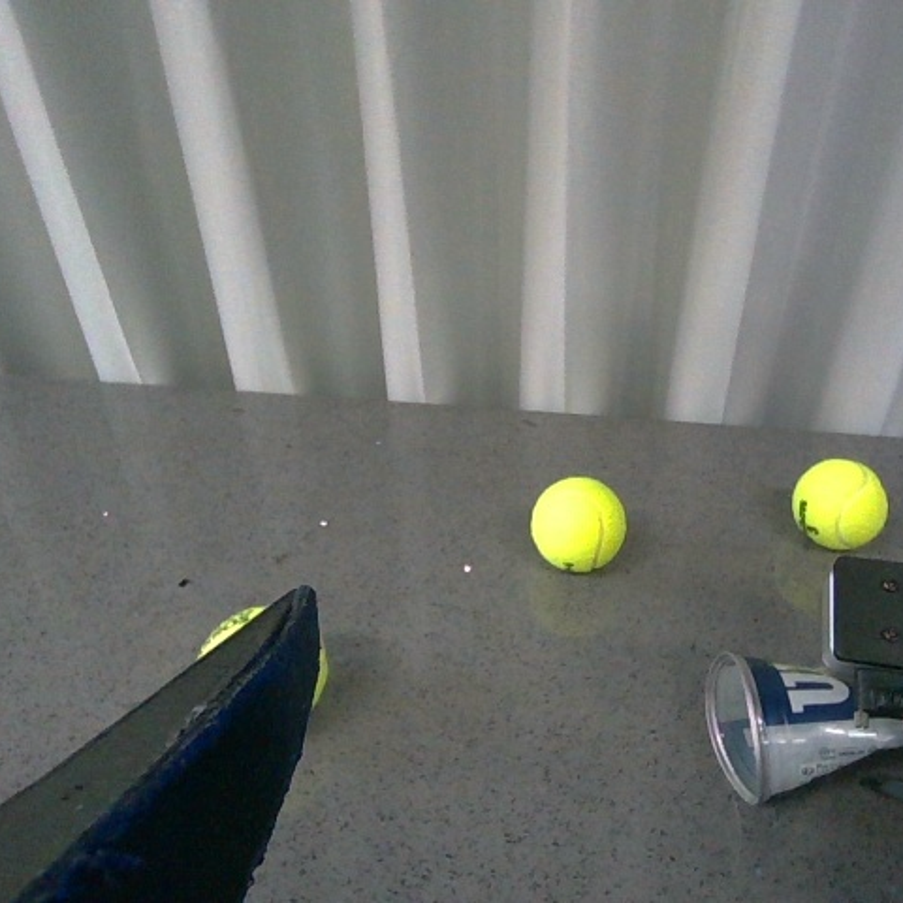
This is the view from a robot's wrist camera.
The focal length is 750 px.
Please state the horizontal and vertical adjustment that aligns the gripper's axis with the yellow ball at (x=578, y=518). 1.1 centimeters right, 22.2 centimeters down
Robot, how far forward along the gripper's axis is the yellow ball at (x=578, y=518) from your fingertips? 35.1 centimeters
